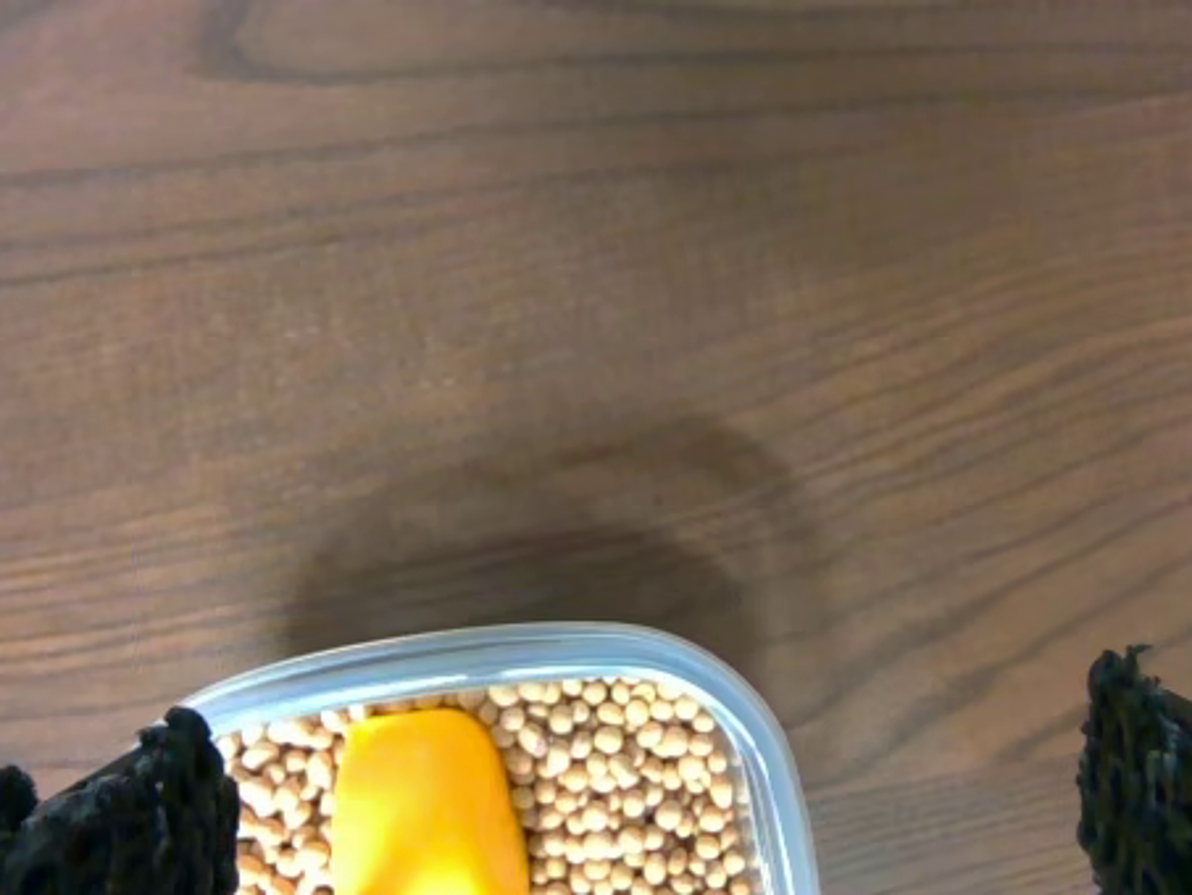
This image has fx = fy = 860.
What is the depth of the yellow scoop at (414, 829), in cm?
19.3
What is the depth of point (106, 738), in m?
0.259
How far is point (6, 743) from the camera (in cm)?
25.9
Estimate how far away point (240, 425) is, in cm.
25.9
